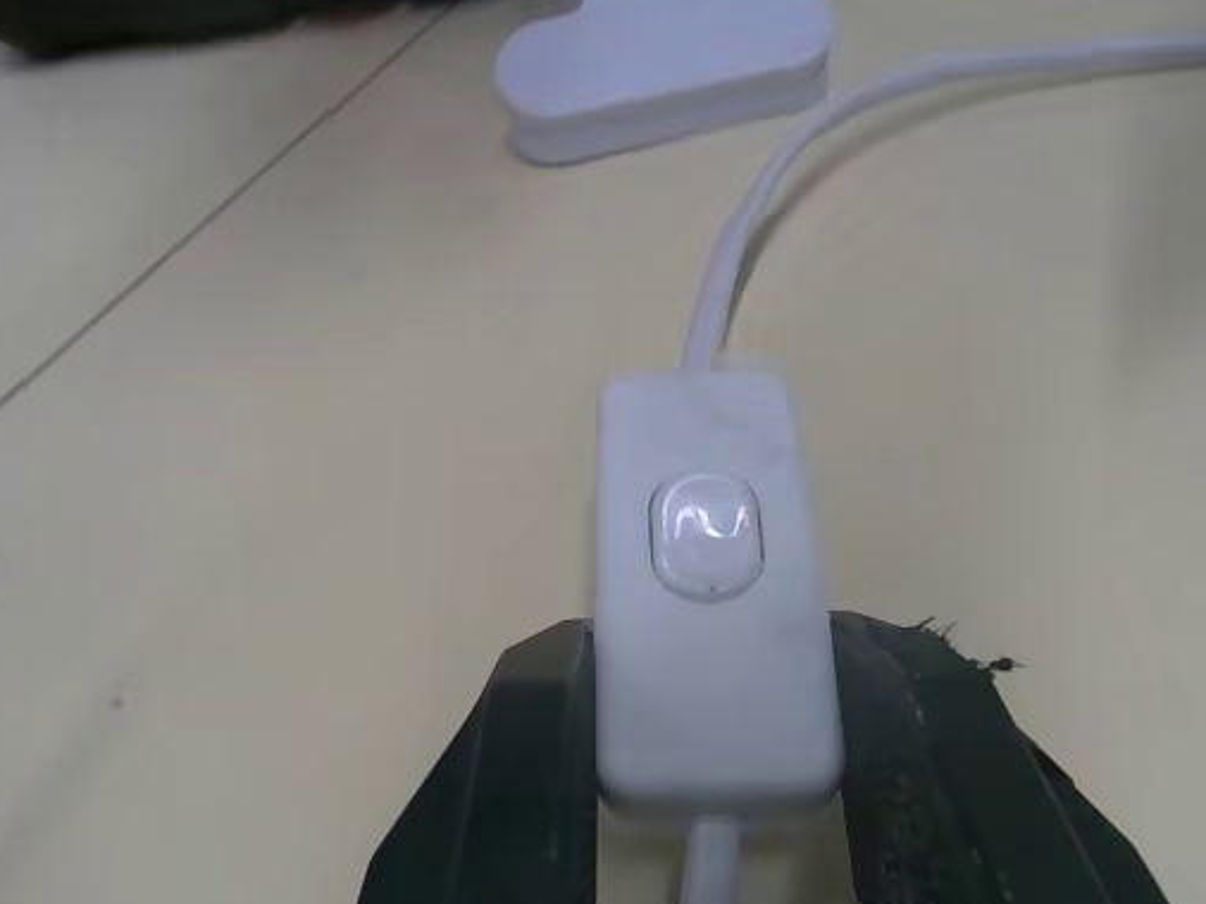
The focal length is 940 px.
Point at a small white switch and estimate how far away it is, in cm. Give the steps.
Location: (706, 583)
Edge pixels: (652, 543), (761, 532)
Size in the image = √((761 - 652)² + (543 - 532)²) = 110 px
Real size ≈ 1.0 cm
Depth = focal length · real size / size in the image = 940 · 1.0 / 110 = 8.5 cm
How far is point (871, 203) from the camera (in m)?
0.175
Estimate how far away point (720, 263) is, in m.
0.134
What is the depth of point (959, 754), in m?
0.068
